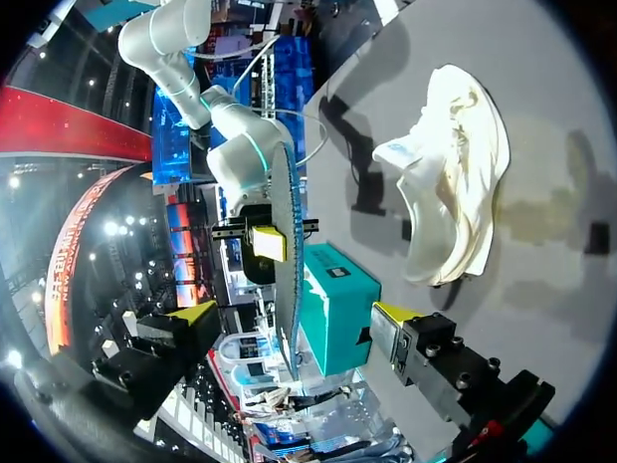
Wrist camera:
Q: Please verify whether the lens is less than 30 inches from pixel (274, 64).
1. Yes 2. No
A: 2
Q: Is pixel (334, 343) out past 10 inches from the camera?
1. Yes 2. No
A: 1
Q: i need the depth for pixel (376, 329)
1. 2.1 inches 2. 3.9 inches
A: 2
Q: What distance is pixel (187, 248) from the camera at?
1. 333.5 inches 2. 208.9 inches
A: 2
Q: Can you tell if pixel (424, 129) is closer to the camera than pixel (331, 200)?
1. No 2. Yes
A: 2
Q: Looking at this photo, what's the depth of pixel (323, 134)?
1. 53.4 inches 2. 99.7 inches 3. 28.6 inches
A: 3
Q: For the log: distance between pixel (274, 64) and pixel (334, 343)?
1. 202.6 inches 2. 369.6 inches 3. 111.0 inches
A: 3
